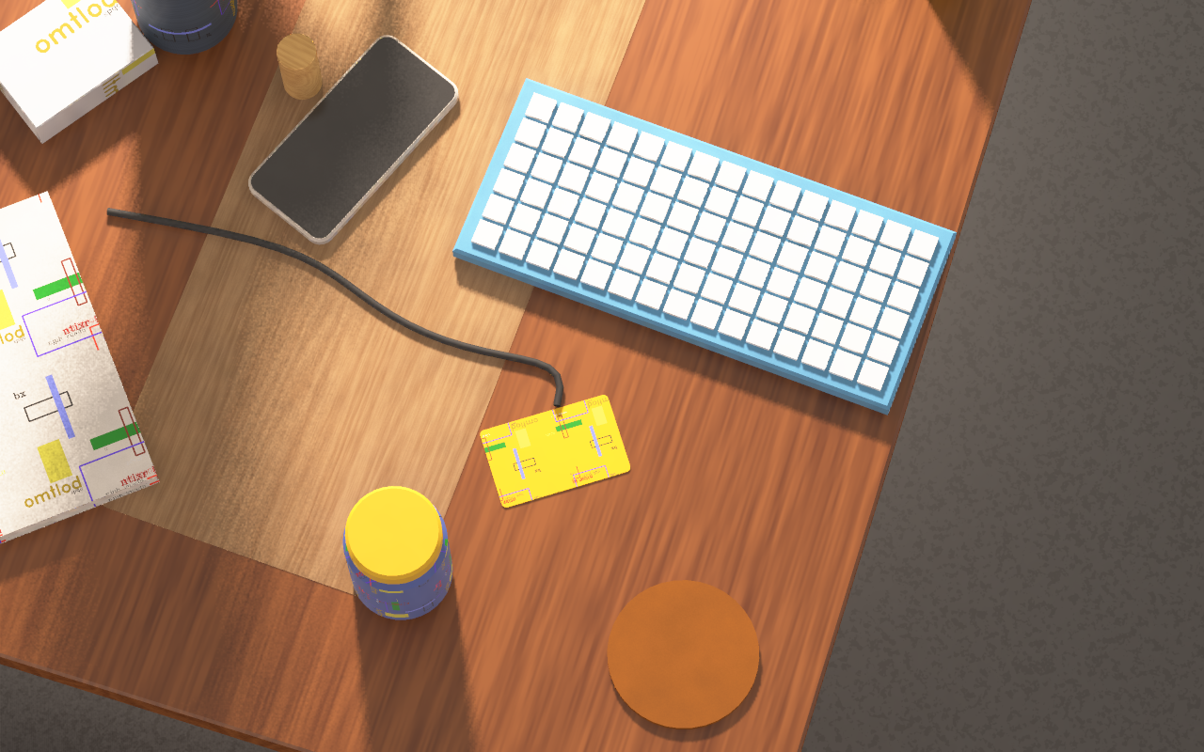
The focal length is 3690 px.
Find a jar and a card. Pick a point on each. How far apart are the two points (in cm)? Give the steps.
Jar: at (398, 553), depth ≈ 224.6 cm
Card: at (555, 451), depth ≈ 236.7 cm
Gap in the image plane ≈ 11.1 cm
Depth gap = 236.7 - 224.6 = 12.1 cm
Distance = √(gap in the image plane² + depth gap²) = √(11.1² + 12.1²) = 16.4 cm
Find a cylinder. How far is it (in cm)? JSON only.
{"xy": [299, 66], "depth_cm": 239.4}
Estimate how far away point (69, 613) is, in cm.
233.7
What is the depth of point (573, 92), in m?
2.443
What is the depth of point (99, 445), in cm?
235.6
